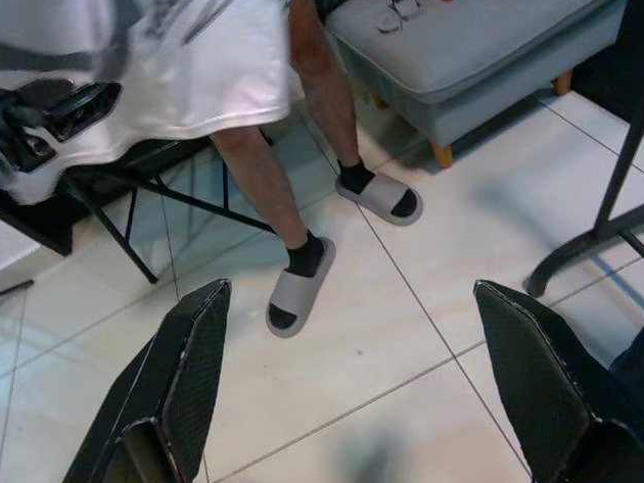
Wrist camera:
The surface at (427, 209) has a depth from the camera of 105 cm.
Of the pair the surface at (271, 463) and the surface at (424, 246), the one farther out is the surface at (424, 246).
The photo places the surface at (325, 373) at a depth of 89 cm.
